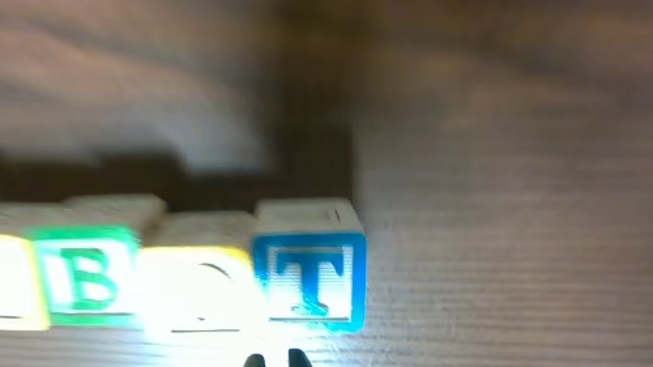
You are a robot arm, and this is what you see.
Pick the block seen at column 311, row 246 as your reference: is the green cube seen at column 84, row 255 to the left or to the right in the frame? left
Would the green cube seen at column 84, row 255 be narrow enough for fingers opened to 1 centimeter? No.
